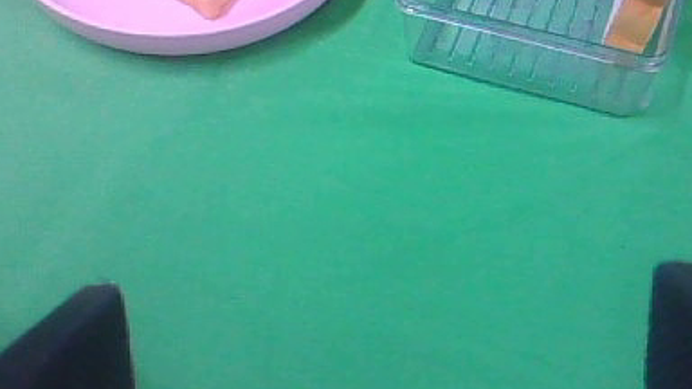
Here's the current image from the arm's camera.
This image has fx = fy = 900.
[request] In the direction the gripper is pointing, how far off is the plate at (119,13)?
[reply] around 0.385 m
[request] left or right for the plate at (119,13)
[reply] left
